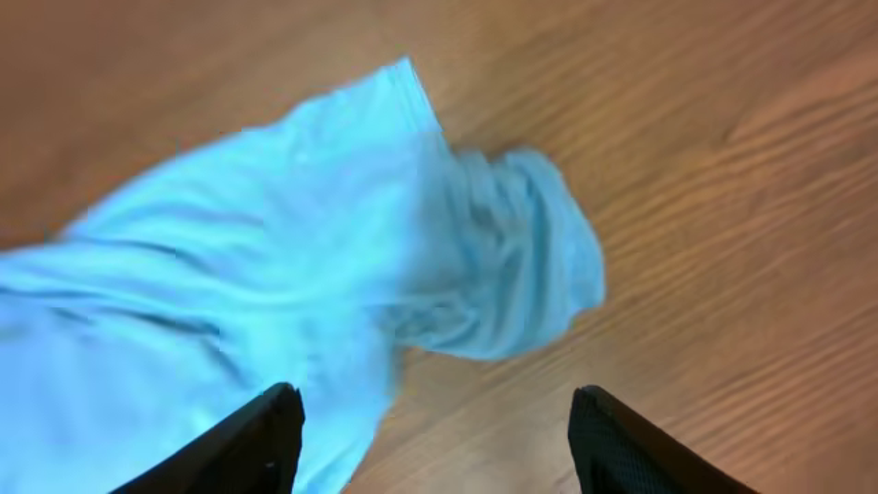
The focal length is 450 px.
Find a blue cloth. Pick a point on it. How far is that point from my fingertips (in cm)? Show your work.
Where the fingertips would meet: at (434, 408), depth ≈ 9.5 cm
Blue cloth: at (324, 244), depth ≈ 30.9 cm
Forward = object depth − fingertip depth = 30.9 − 9.5 = 21.4 cm
Right of the fingertips ≈ -7.6 cm
Down from the fingertips ≈ -3.5 cm
Distance = √(forward² + right² + down²) = √(21.4² + (-7.6)² + (-3.5)²) = 23.0 cm
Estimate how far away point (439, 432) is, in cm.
32.7
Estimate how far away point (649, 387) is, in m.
0.32
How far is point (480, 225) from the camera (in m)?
0.31
